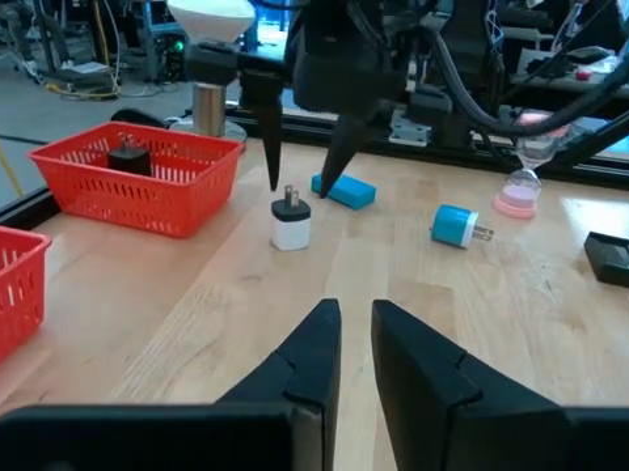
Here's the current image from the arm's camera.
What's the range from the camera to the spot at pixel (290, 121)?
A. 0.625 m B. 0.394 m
A
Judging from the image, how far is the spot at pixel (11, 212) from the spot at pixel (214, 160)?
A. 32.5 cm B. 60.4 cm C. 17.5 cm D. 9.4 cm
C
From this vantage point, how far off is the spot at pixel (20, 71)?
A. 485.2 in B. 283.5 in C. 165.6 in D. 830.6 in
C
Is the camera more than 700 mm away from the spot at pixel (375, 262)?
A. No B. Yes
A
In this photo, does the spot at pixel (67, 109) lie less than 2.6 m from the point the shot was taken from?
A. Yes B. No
B
